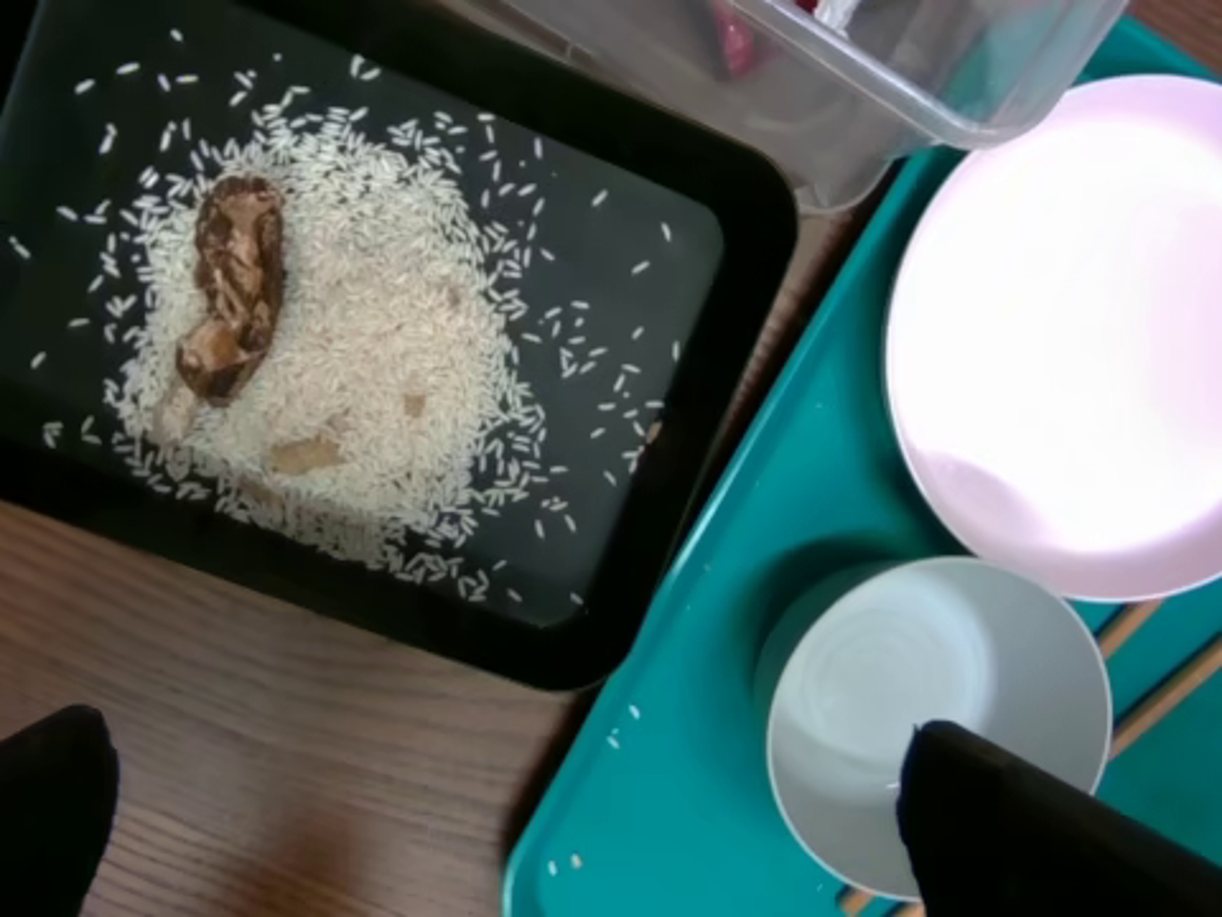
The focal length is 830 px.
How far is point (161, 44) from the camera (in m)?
0.275
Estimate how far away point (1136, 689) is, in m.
0.332
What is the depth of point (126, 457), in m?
0.289
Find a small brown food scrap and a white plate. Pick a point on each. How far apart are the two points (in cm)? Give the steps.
Small brown food scrap: at (222, 347), depth ≈ 26.9 cm
White plate: at (1106, 332), depth ≈ 30.8 cm
Gap across the image ≈ 31.8 cm
Depth gap = 30.8 − 26.9 = 3.9 cm
Distance = √(gap across the image² + depth gap²) = √(31.8² + 3.9²) = 32.0 cm
